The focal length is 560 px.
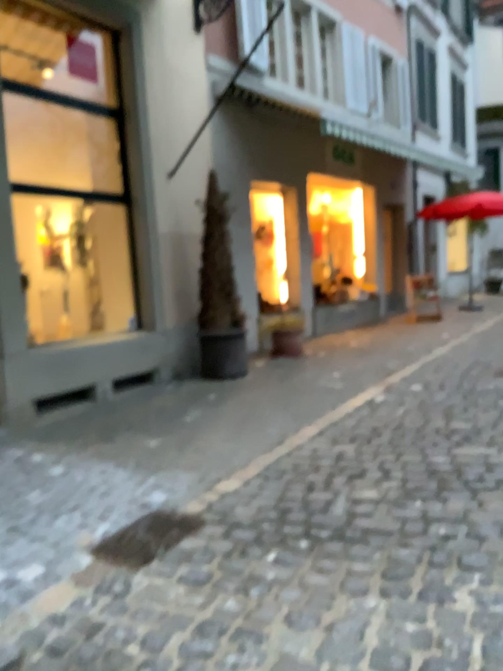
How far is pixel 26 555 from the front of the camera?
2.69 meters

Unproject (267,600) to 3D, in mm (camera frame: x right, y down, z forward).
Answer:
(66, 1068, 2201)

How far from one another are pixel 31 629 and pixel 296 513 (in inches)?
52.8

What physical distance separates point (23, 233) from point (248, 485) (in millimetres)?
2947

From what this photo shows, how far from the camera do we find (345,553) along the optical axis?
2490mm

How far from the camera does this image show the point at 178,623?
2.11m

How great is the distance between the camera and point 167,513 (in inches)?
120

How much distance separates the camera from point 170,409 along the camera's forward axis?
16.4 ft

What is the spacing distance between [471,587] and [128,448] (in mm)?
2575

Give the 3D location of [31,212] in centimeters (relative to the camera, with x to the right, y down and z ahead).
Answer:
(-191, -101, 489)

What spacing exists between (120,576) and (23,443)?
83.2 inches

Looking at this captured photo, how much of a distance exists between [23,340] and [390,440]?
301 centimetres

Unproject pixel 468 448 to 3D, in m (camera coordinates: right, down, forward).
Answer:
(1.36, 0.75, 3.50)

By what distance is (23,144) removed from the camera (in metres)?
4.75

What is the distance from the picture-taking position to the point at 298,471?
11.5 ft

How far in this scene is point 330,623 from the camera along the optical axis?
6.59ft

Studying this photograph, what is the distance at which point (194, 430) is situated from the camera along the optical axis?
438cm

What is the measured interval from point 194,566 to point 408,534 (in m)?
0.99
